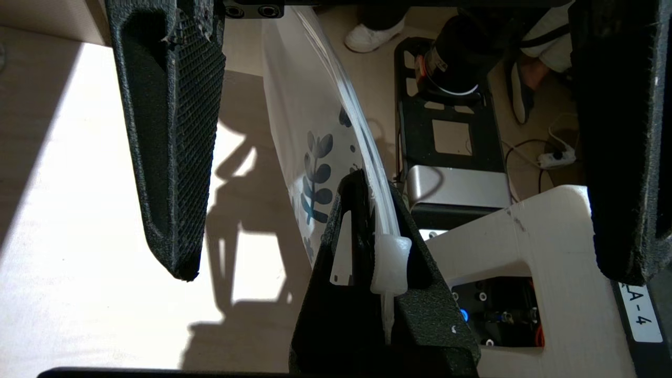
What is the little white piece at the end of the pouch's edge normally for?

It looks like a slider, which is normally pulled along the edge to open or close the pouch.

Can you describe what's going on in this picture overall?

Black gripper fingers frame the view, and another black gripper below appears to hold a pale, leaf-patterned pouch by its edge over a light surface. Strong light casts dark shadows of the equipment on the left. In the background there are people's feet, cables and black and silver robot hardware.

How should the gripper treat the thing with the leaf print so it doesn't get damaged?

Hold it gently but firmly by its top edge and move it slowly, since it looks thin and flexible.

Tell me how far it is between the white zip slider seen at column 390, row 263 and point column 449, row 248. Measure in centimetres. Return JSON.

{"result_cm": 27.7}

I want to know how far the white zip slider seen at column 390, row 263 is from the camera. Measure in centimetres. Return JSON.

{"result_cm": 7.7}

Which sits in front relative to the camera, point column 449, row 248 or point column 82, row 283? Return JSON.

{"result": "point column 82, row 283"}

